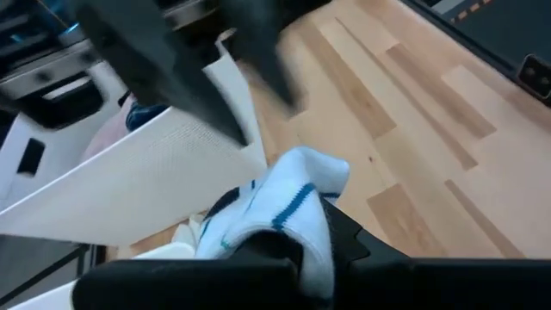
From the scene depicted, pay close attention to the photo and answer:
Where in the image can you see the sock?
[300, 188]

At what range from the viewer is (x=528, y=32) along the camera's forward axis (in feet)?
3.84

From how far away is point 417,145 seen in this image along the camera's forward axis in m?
0.37

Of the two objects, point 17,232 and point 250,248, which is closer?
point 250,248

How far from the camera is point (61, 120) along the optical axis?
0.499 ft

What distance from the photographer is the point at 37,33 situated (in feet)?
0.41

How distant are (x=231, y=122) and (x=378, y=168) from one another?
309mm

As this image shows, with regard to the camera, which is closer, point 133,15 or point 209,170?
point 133,15

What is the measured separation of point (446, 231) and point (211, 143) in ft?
0.95

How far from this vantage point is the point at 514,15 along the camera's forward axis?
1233mm

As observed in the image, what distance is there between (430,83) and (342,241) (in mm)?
413

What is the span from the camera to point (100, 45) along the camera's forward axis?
0.386ft

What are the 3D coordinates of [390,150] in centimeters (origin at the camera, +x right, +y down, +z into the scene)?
(15.5, -1.1, 38.5)

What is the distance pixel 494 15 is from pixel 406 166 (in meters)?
1.41

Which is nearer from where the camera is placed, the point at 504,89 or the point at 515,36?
the point at 504,89

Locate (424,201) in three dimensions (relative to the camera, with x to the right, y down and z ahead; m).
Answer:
(0.178, 0.052, 0.336)

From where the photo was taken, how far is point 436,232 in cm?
31.5

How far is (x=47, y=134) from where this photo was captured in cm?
53.3
